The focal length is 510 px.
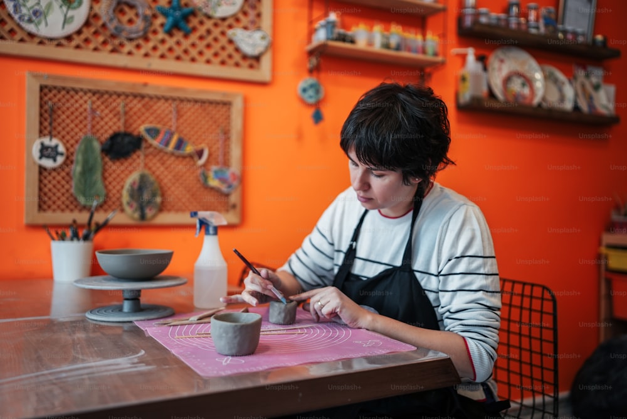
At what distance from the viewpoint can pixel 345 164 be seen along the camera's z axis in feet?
9.13

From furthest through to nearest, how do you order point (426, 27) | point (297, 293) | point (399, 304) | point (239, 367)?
point (426, 27) → point (297, 293) → point (399, 304) → point (239, 367)

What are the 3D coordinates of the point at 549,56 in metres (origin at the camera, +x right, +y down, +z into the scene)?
(1.52, -0.99, 3.32)

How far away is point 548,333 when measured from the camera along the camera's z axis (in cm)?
325

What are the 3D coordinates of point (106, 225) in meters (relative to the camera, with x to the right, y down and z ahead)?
(-0.92, 0.07, 2.27)

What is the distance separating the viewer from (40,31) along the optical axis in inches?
84.0

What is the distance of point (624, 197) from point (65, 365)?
3.77 metres

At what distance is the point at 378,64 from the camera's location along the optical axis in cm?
285

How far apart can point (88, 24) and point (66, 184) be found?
0.70m

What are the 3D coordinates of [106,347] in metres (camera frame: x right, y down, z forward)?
(-0.48, 0.32, 1.19)

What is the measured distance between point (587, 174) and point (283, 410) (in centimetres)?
323

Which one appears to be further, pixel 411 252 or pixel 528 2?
pixel 528 2

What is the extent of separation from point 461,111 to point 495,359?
77.7 inches

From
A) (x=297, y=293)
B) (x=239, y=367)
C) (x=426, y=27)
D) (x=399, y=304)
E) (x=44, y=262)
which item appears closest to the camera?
(x=239, y=367)

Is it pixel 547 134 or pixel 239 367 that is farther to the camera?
pixel 547 134

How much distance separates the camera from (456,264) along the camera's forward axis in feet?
4.79

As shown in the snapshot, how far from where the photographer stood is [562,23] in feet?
10.8

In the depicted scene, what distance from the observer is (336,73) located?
2.73 meters

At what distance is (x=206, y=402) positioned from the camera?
0.88m

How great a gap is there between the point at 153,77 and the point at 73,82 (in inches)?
13.3

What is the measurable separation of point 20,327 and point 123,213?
0.96m

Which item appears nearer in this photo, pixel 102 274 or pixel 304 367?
pixel 304 367

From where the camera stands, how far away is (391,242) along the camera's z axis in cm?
168
